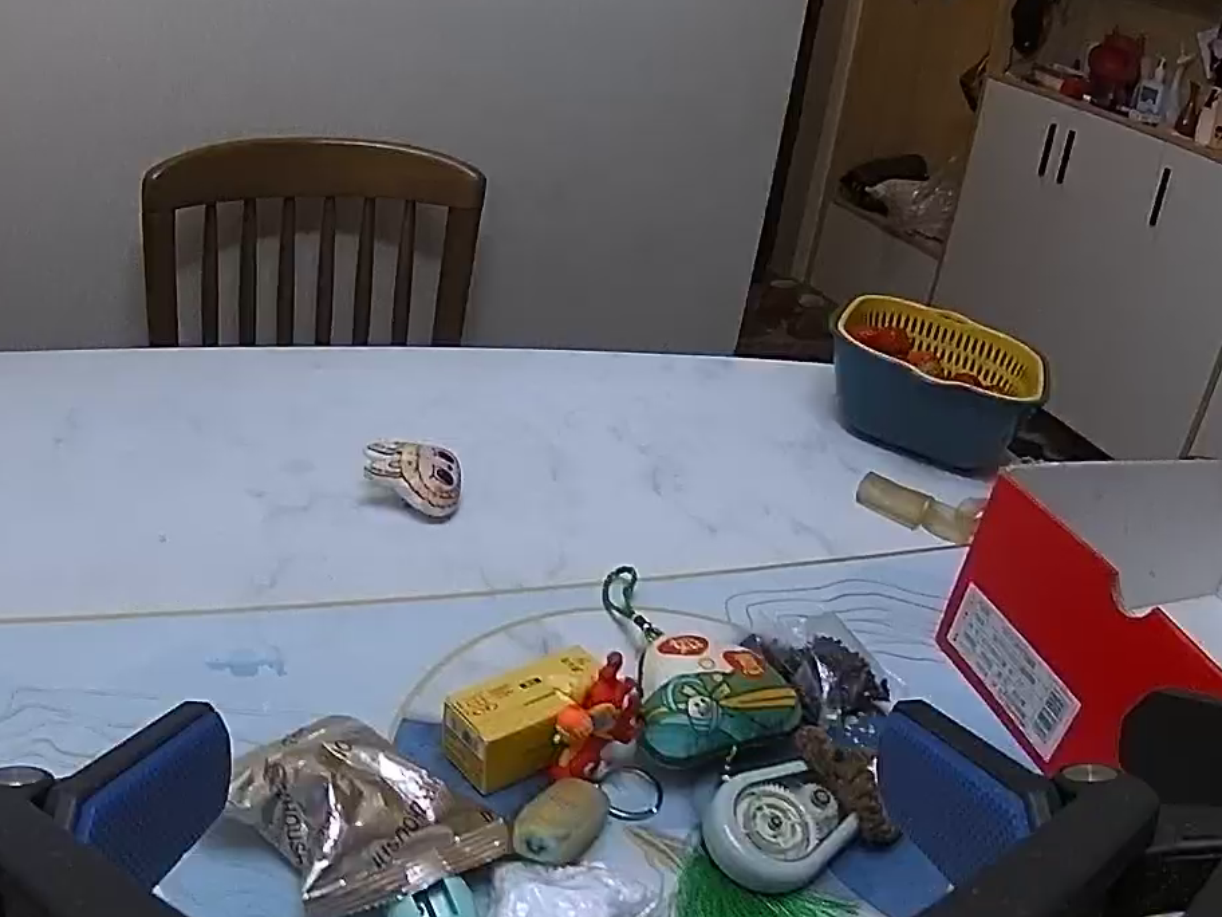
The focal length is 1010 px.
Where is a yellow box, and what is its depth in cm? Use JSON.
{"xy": [517, 719], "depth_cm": 39.5}
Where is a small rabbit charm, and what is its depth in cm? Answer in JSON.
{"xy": [417, 480], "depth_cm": 56.1}
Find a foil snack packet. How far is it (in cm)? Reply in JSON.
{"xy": [354, 826], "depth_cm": 32.0}
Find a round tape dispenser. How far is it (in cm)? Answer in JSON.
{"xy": [776, 833], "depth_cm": 37.4}
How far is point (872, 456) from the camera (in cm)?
73.0
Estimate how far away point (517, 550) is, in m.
0.556
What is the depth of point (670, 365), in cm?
82.4
